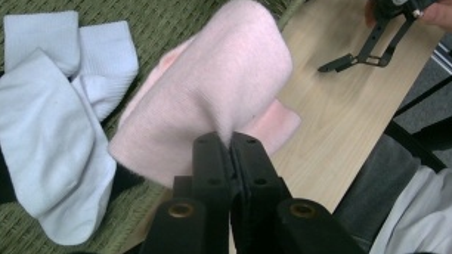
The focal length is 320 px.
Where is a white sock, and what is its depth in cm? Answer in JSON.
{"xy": [37, 31], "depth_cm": 30.7}
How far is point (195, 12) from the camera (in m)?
0.36
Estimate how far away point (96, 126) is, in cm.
29.4
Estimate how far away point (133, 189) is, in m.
0.31
